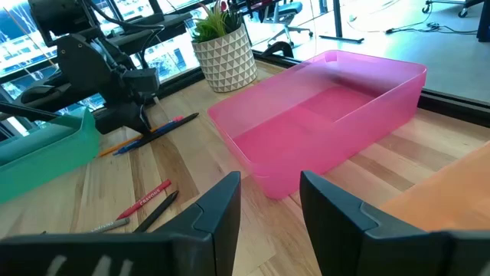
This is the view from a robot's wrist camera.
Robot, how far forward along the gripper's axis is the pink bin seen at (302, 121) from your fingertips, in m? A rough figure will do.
That'd be 0.30 m.

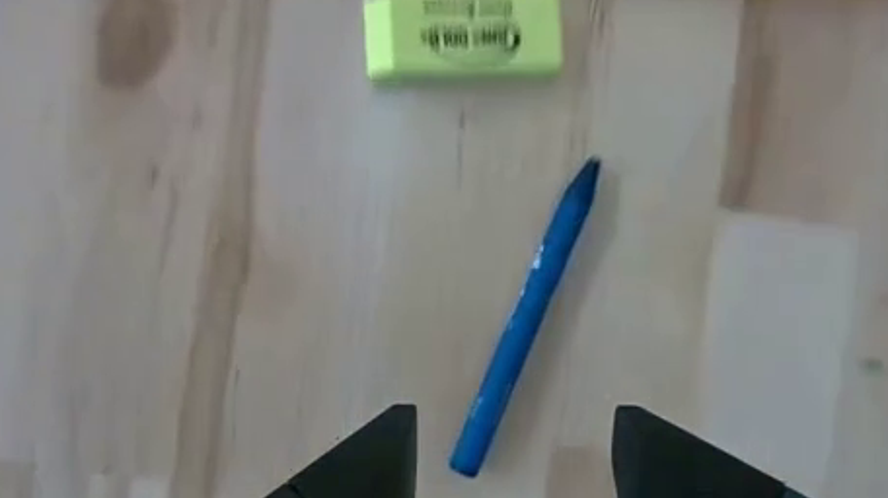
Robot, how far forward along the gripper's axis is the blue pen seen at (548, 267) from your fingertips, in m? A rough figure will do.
That'd be 0.06 m.

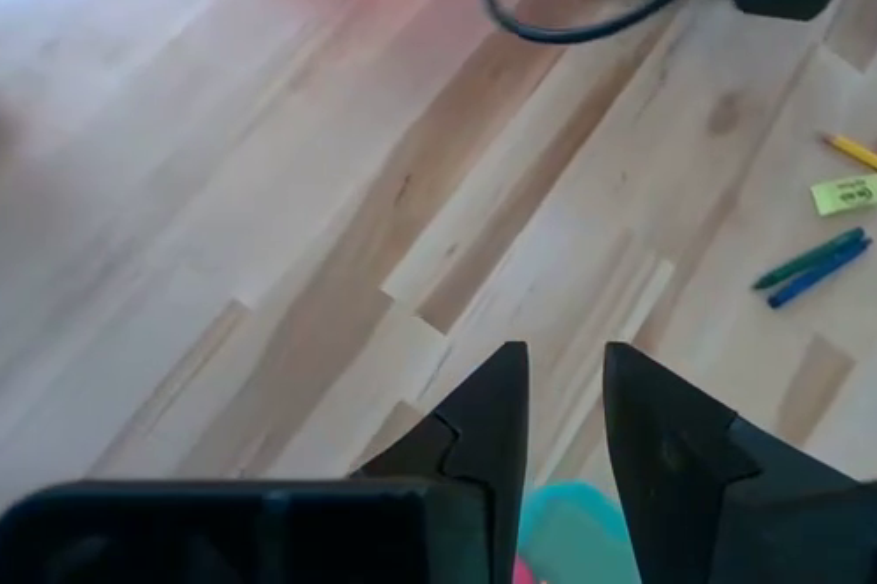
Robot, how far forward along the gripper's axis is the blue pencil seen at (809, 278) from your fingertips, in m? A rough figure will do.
That'd be 0.23 m.

